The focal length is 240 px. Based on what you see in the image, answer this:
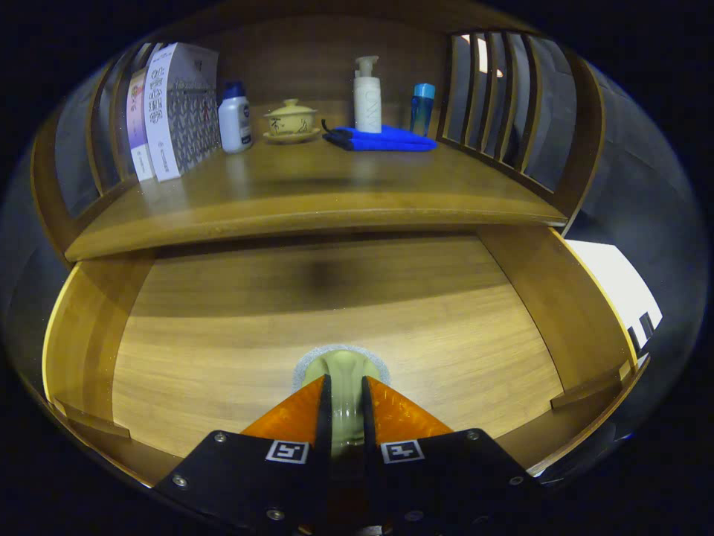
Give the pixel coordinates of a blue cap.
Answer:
[234, 89]

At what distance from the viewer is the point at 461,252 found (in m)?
0.318

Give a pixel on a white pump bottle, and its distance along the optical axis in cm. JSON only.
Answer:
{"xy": [367, 97], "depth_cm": 27.7}

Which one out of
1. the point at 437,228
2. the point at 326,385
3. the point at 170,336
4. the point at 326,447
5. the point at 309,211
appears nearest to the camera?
the point at 326,447

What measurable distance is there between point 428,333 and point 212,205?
0.229m

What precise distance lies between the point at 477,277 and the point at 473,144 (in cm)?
26.4

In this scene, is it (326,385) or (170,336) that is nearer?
(326,385)

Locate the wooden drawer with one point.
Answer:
[86, 327]

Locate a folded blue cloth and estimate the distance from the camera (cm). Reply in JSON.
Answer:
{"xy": [383, 139], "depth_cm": 27.0}

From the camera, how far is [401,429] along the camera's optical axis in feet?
0.256

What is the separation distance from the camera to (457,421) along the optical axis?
0.497ft

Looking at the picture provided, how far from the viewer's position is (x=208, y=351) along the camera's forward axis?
187mm

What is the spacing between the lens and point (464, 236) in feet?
1.138

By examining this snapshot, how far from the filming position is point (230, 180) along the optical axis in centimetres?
19.3

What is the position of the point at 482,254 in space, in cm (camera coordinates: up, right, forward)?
(2.4, 18.1, 31.9)

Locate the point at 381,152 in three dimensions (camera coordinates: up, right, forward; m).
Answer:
(0.164, 0.031, 0.270)

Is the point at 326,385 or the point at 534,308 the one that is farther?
the point at 534,308

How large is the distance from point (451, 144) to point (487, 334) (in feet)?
1.234

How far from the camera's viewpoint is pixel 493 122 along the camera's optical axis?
26.4 cm

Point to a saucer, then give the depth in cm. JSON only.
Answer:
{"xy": [291, 139], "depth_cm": 28.5}

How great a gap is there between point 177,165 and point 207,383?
0.878 ft

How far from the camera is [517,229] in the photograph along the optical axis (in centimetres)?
25.4

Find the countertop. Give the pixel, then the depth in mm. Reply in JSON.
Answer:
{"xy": [309, 194], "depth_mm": 168}
